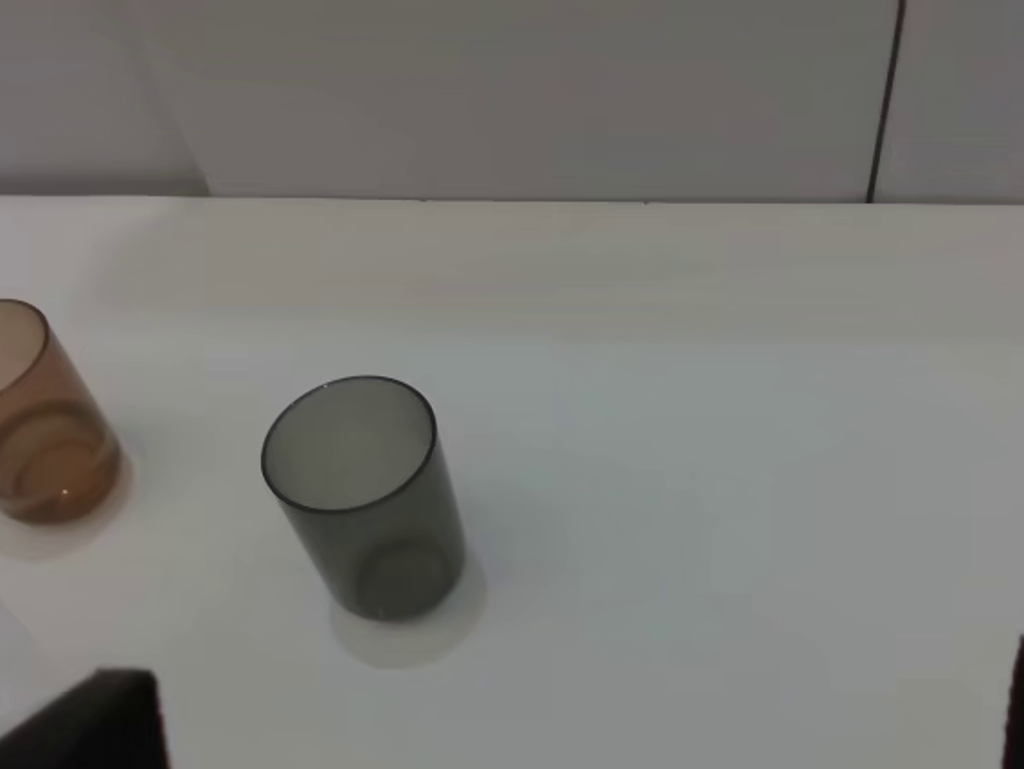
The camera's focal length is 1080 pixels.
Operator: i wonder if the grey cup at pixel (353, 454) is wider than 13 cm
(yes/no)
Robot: No
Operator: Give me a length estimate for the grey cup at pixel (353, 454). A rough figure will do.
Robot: Best guess, 10 cm.
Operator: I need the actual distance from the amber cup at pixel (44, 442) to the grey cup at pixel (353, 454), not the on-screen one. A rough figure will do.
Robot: Roughly 16 cm.
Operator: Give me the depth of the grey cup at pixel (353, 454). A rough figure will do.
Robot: 45 cm or so.
